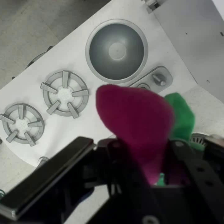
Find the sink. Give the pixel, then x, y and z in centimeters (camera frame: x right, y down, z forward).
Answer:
(117,51), at (1.4, -16.8, 63.2)

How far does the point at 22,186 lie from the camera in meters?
0.092

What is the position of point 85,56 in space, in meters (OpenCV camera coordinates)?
(-0.072, -0.150, 0.607)

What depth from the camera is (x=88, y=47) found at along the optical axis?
59.9cm

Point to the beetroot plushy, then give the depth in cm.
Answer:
[135,115], 15.0 cm

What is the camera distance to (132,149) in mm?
125

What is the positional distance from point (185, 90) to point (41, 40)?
72.3 cm

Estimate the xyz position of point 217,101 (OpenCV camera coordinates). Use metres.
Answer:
(0.491, -0.051, 1.110)

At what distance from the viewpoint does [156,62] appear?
601mm

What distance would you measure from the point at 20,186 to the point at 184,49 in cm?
46.0

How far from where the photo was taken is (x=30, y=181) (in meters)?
0.095

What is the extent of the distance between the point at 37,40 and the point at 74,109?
0.570 m

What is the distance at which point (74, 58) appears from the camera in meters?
0.611

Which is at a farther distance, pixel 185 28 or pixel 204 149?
pixel 185 28

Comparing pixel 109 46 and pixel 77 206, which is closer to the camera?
pixel 77 206

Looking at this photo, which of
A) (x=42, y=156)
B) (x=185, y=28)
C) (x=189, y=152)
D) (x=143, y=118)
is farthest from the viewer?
(x=42, y=156)

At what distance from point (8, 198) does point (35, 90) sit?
23.51 inches

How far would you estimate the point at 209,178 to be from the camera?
95 millimetres

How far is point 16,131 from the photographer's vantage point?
0.682 m
